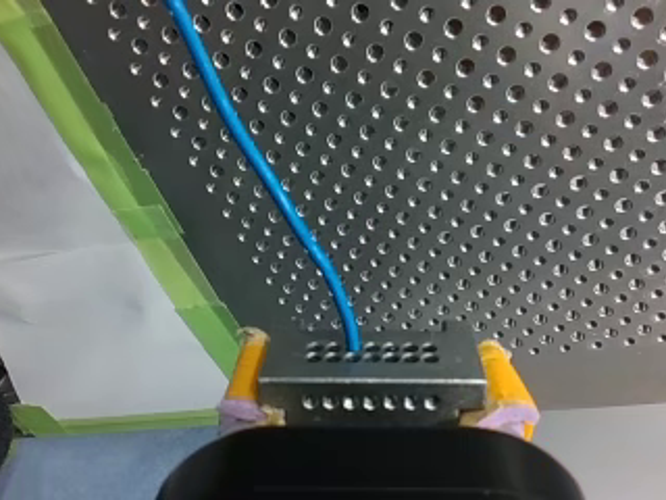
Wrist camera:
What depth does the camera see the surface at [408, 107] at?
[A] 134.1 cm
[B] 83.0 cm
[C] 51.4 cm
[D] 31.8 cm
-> D
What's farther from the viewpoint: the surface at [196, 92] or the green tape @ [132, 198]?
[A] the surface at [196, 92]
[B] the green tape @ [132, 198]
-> B
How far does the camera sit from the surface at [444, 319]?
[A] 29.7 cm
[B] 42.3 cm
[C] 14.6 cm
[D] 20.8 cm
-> B
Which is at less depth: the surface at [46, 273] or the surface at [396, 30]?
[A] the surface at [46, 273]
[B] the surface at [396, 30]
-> B
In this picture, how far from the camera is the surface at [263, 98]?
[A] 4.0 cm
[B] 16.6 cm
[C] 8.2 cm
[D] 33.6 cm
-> D
